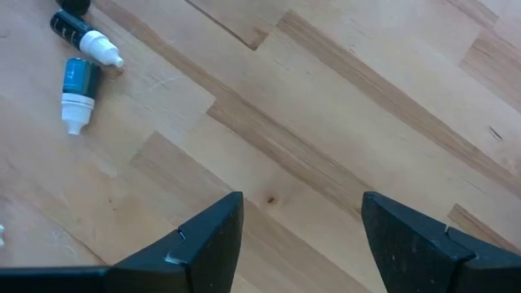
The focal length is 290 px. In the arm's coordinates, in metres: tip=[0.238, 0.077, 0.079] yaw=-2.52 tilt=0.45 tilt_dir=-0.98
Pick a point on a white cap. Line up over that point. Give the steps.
White cap: pixel (77, 104)
Spot straight below the gripper: (296, 197)
Gap right in the picture ≈ -0.141 m
Gap up in the picture ≈ 0.059 m
Picture right, in the arm's axes = (cos(yaw), sin(yaw)) = (cos(-2.52), sin(-2.52)) = (-0.813, -0.582)
Picture up, in the arm's axes = (-sin(yaw), cos(yaw)) = (0.582, -0.813)
Move = gap right · picture right + gap up · picture up = -0.141 · (-0.813, -0.582) + 0.059 · (0.582, -0.813) = (0.149, 0.034) m
New position = tip + move = (0.238, 0.077) + (0.149, 0.034) = (0.387, 0.111) m
Distance to move = √(0.149² + 0.034²) = 0.153 m
Lined up already (within 0.02 m)? 0.153 ≥ 0.02, so no
